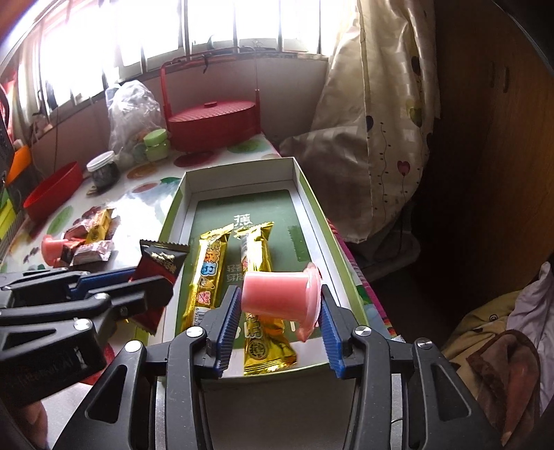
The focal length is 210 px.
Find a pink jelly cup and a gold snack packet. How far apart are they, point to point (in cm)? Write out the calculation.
Pink jelly cup: pixel (289, 296), depth ≈ 10.3 cm
Gold snack packet: pixel (208, 268), depth ≈ 15.9 cm
Difference across the image ≈ 6.0 cm
Depth difference = 15.9 − 10.3 = 5.6 cm
Distance = √(difference across the image² + depth difference²) = √(6.0² + 5.6²) = 8.2 cm
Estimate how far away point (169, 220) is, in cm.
19.8
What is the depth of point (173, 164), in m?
0.37
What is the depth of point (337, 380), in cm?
11.3
